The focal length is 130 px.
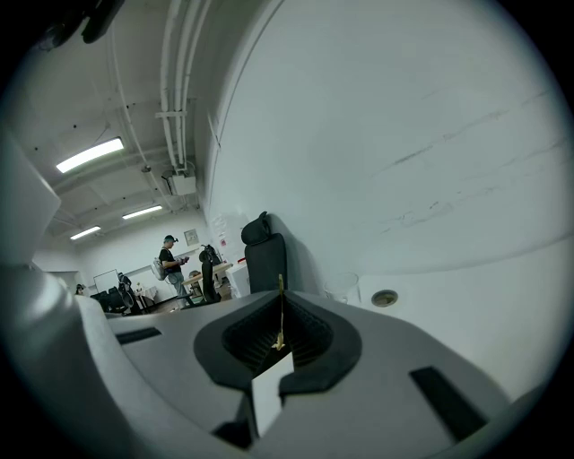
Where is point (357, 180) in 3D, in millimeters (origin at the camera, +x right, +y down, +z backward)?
(223, -138, -381)

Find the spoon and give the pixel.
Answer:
[281,315]

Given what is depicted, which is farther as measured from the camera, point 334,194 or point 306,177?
point 306,177

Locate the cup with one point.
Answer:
(341, 287)

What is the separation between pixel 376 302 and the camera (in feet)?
0.919

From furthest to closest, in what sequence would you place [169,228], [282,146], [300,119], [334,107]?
1. [169,228]
2. [282,146]
3. [300,119]
4. [334,107]

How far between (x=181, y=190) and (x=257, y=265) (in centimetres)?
342.2

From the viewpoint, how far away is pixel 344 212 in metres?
0.447

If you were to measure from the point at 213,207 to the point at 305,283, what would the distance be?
98.47 inches

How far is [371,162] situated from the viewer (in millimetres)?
329

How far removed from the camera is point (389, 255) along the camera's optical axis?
354 mm

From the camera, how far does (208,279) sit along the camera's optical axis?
1.745 meters

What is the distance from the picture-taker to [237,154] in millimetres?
1015

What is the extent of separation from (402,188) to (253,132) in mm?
843

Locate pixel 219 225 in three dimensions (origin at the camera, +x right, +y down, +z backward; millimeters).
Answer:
(-592, 3, -1151)

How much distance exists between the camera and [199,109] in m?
1.608

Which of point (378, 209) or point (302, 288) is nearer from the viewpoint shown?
point (378, 209)

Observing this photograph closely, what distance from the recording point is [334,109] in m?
0.351

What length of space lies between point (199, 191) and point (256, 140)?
13.038 feet
